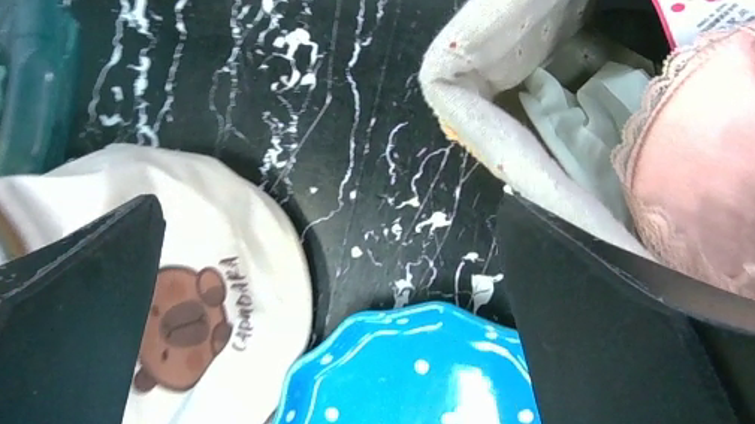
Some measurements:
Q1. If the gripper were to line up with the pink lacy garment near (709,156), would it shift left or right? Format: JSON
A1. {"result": "right"}

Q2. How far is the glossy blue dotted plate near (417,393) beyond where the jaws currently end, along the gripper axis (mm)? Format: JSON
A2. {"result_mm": 23}

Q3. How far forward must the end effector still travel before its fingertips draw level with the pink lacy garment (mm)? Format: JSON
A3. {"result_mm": 49}

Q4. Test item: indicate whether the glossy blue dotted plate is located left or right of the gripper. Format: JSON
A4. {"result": "right"}

